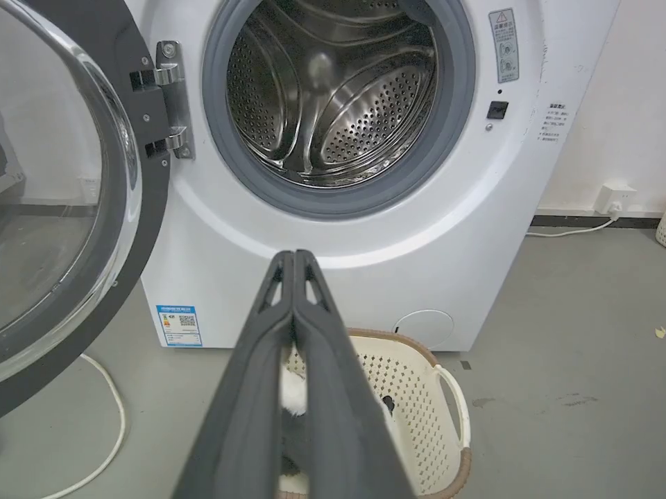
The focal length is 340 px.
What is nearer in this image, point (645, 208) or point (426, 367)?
point (426, 367)

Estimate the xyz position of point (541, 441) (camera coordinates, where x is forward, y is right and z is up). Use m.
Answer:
(0.592, 0.349, -0.324)

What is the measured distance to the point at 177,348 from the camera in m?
0.667

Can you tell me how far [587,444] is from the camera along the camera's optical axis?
0.593m

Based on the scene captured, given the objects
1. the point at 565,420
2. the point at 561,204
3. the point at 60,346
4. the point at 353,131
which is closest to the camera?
the point at 60,346

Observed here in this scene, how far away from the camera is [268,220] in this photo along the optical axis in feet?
1.674

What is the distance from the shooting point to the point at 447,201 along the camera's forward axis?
512 mm

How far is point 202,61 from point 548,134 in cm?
44.1

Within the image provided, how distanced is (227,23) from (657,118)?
4.068 feet

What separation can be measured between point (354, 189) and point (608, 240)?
3.501ft

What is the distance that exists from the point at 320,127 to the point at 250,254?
0.420 m

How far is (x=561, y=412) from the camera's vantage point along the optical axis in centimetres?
63.9

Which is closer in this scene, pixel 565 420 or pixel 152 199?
pixel 152 199

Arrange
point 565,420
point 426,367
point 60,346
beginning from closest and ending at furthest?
point 60,346 < point 426,367 < point 565,420

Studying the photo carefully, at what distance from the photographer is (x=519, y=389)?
67.1 centimetres

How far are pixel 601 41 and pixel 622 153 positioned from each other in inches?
35.01

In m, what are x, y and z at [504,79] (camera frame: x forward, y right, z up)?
(0.422, 0.210, 0.209)

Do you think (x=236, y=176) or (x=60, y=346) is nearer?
(x=60, y=346)

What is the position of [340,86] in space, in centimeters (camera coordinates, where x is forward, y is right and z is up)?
(75.3, 1.5, 36.3)

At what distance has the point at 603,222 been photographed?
118.4cm

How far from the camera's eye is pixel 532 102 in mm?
430

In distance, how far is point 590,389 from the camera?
26.91 inches

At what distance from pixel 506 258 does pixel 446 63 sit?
1.026 feet
